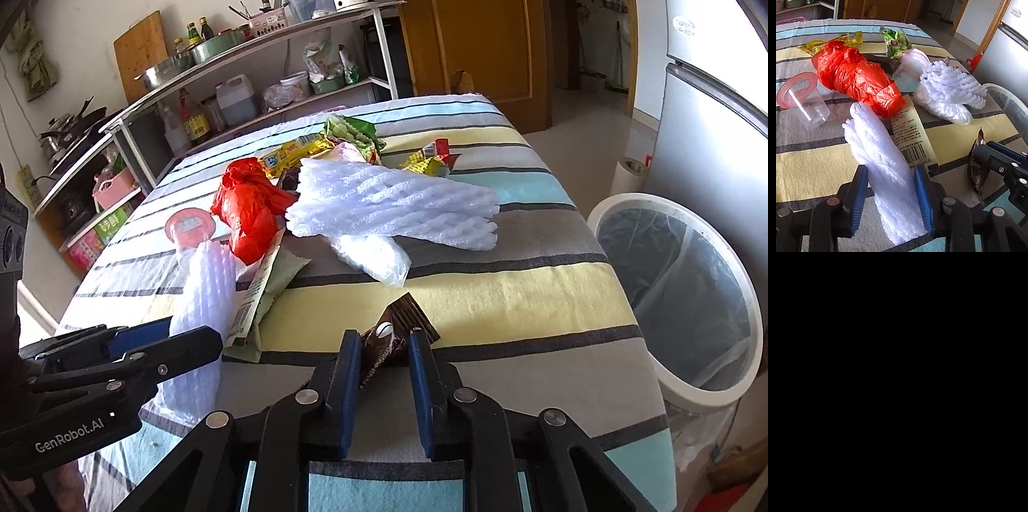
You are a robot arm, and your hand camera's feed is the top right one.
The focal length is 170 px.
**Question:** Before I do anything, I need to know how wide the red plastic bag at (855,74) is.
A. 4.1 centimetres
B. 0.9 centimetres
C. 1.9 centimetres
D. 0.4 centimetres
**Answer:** A

